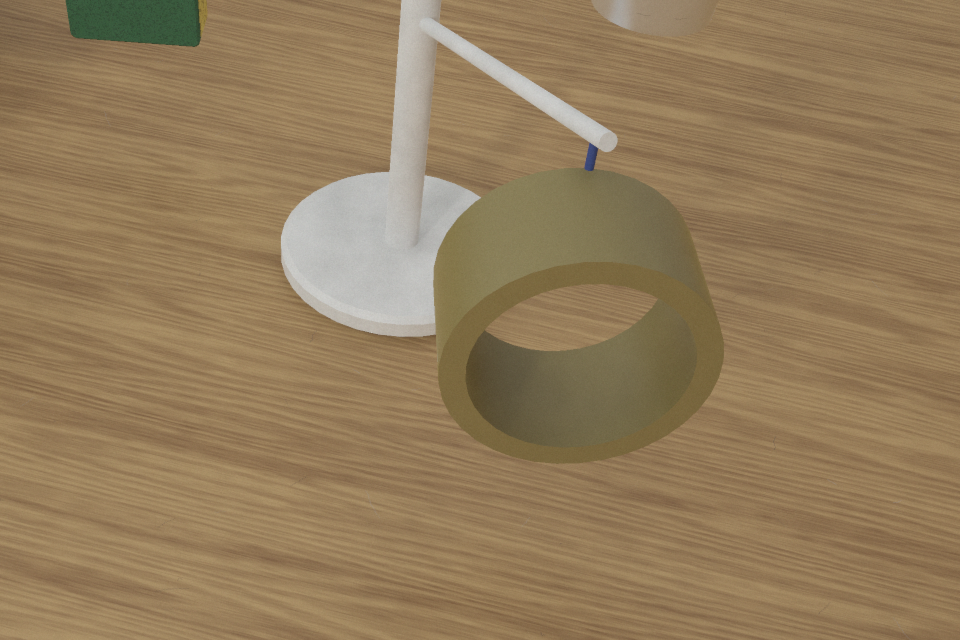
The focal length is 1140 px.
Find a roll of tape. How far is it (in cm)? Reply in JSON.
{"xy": [588, 383], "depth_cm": 41.9}
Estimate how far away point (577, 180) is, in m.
0.370
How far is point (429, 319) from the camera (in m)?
0.555
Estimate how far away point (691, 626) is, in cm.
45.8
